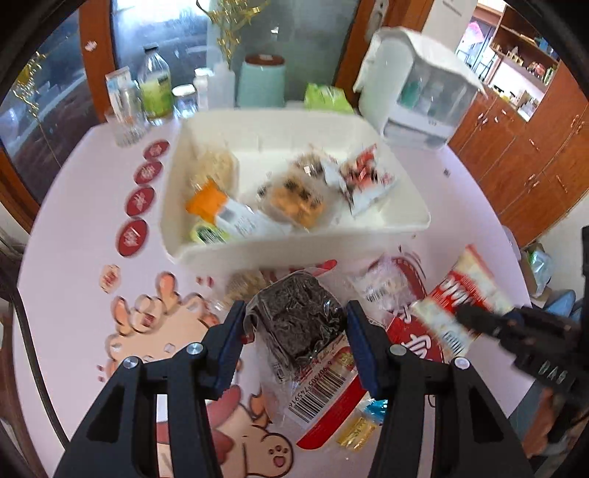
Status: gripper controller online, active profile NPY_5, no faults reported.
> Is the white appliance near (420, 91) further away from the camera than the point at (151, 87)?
yes
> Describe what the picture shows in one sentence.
Black robotic grippers work over a pale pink table with cartoon artwork, where packaged snacks lie loose and in a white bin, with bottles, a teal container and a white appliance behind.
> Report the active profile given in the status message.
NPY_5
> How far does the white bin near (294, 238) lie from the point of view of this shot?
209 mm
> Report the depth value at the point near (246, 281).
239 mm
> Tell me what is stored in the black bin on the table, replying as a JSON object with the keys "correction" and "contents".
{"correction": "The bin on the table is white, not black.", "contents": "several packaged snacks"}
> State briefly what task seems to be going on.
Sorting packaged snacks into a bin.
